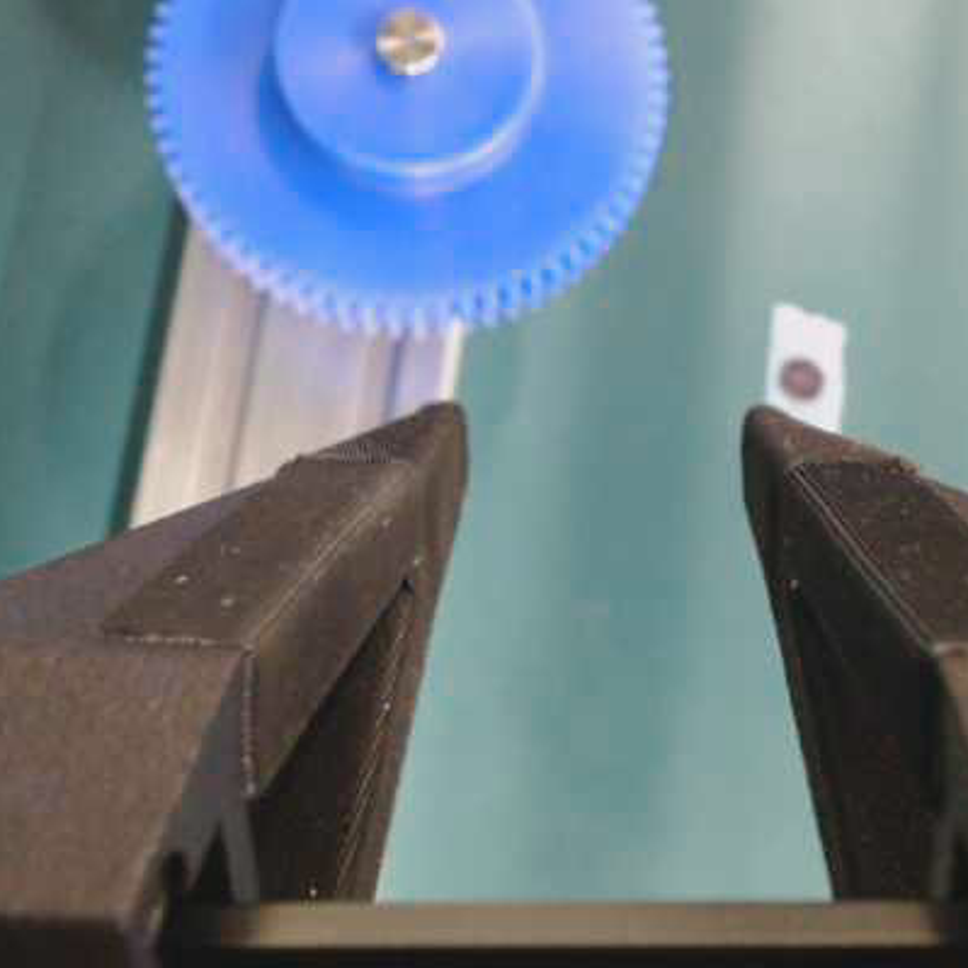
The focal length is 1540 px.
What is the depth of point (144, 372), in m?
0.334
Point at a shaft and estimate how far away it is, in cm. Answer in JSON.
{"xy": [413, 40], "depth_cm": 27.3}
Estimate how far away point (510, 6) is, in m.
0.281
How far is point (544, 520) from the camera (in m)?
0.338
